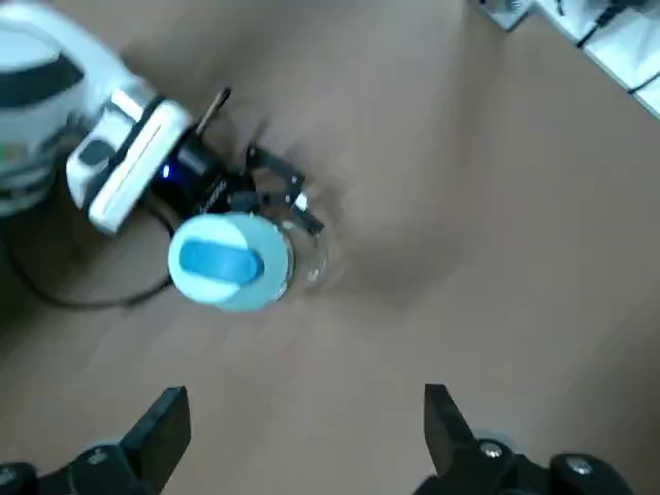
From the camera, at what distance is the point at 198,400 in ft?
1.49

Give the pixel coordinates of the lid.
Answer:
(229, 259)

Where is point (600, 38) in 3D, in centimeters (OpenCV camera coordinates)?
(27.8, -21.8, 41.0)

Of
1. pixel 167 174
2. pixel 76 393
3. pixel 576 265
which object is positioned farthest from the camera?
pixel 76 393

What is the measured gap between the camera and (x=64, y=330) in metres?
0.47

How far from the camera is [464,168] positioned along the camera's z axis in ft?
1.40

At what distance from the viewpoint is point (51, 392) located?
0.47 meters

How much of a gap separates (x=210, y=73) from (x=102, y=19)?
5.85 inches

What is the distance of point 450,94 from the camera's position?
42.9 centimetres

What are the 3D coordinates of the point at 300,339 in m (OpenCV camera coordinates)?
(-0.034, 0.101, 0.444)

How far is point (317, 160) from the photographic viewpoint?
442mm

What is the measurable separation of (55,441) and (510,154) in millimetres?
616

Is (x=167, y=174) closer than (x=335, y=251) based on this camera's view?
Yes

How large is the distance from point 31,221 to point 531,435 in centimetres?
61.8

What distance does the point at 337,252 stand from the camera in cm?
44.0

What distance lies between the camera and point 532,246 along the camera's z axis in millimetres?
421

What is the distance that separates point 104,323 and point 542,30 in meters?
0.59

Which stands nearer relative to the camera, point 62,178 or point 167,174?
point 167,174
